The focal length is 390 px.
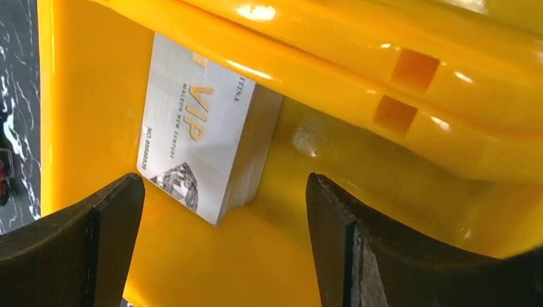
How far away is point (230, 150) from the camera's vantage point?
16.4 centimetres

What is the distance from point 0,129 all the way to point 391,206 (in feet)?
1.151

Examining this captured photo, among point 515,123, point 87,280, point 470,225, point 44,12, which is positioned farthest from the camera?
point 470,225

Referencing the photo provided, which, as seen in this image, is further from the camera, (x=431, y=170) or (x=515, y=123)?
(x=431, y=170)

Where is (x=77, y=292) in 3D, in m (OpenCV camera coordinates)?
(-0.045, 0.032, 0.088)

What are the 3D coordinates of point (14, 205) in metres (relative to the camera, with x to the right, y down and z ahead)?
(-0.262, 0.053, 0.382)

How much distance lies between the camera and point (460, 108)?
0.073 m

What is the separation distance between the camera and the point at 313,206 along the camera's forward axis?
5.46 inches

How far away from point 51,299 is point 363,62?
0.076 metres

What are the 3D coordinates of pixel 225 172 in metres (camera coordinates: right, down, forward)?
(-0.020, 0.008, 0.169)

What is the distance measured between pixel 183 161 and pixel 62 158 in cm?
5.1

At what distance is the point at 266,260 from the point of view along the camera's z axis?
0.177 metres

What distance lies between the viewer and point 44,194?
0.161 m

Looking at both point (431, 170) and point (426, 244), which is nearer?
point (426, 244)

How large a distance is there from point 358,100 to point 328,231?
0.050 m

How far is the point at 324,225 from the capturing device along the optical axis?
0.398 feet

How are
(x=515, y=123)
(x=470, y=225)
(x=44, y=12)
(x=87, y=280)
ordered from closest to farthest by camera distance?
(x=515, y=123), (x=87, y=280), (x=44, y=12), (x=470, y=225)

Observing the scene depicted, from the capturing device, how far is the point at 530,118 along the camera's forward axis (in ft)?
0.234

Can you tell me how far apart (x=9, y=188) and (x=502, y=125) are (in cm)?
42.7

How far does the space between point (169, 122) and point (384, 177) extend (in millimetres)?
96

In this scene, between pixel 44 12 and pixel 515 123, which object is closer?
pixel 515 123

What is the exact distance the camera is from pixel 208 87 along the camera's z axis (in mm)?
159

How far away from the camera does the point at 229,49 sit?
0.089m
